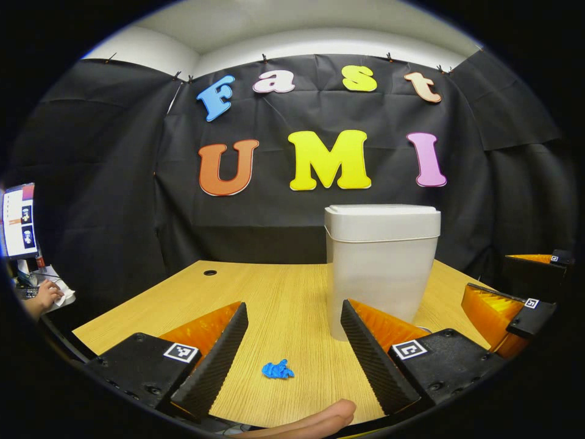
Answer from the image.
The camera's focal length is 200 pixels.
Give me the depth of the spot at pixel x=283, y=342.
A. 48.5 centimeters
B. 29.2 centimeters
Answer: B. 29.2 centimeters
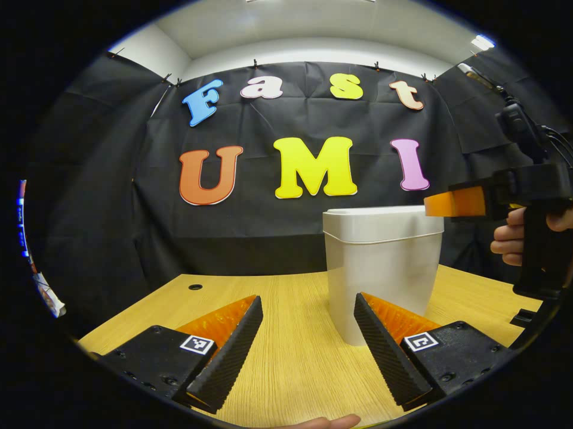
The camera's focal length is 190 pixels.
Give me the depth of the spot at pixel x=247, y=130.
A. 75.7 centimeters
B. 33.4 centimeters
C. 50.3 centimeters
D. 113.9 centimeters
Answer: A. 75.7 centimeters
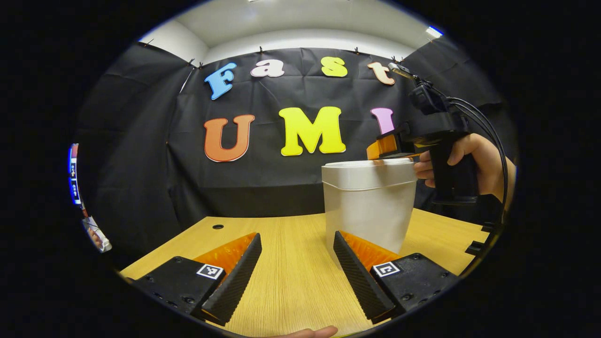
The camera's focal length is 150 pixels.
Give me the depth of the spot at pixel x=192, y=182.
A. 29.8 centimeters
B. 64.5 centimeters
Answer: B. 64.5 centimeters
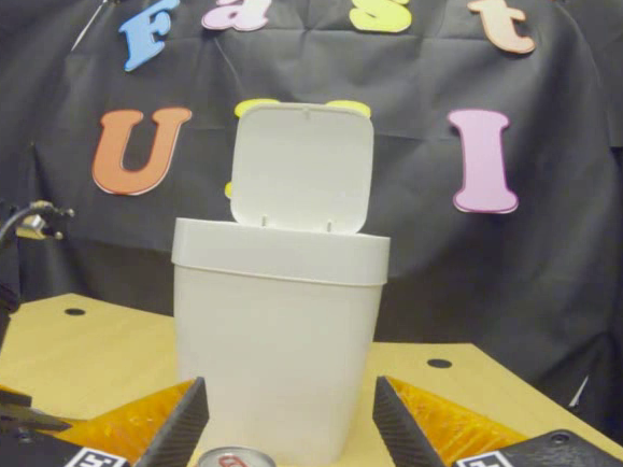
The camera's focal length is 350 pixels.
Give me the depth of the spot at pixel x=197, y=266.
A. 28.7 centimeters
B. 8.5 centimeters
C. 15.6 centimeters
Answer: A. 28.7 centimeters
